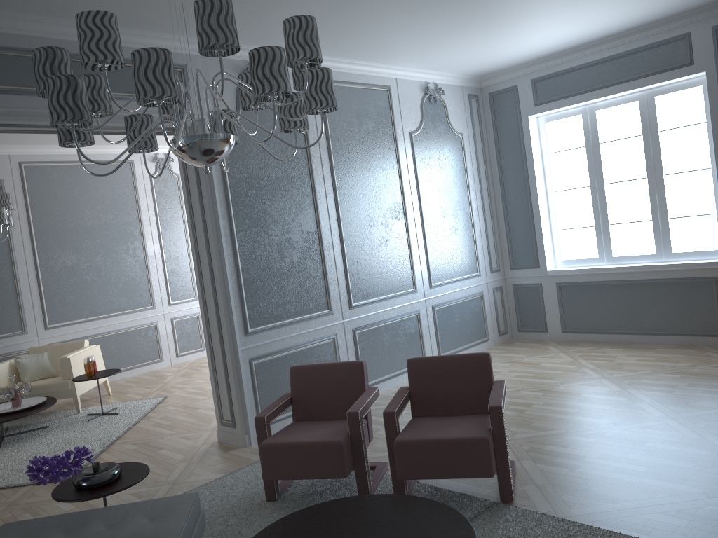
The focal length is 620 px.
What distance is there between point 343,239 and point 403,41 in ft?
5.24

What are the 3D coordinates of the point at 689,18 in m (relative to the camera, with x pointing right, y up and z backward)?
(2.67, 1.94, -5.02)

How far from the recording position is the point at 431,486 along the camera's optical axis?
3.17m

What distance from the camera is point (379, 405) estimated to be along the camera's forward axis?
188 inches

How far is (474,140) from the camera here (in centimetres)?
633

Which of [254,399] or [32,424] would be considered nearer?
[254,399]

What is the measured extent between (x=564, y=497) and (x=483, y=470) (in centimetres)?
44

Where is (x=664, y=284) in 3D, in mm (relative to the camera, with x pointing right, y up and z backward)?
(2670, -233, -5437)

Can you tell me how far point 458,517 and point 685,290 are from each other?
391 cm

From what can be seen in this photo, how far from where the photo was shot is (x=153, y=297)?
7.65 m

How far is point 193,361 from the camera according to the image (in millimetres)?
7881

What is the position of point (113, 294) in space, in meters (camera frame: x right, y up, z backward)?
(-2.89, -0.43, -7.32)

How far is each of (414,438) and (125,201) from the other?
18.9 ft

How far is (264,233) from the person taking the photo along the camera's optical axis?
4442 millimetres

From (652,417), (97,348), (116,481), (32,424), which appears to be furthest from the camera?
(97,348)

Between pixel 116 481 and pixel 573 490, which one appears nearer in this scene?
pixel 116 481

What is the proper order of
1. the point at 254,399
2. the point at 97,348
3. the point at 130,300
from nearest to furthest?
the point at 254,399
the point at 97,348
the point at 130,300

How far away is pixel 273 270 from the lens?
14.7 feet

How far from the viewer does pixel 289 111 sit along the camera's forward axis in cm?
245

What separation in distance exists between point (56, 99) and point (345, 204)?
327 cm

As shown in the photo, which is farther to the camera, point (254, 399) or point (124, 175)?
point (124, 175)

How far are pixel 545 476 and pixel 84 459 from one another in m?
2.20

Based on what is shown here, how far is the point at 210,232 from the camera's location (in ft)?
13.7
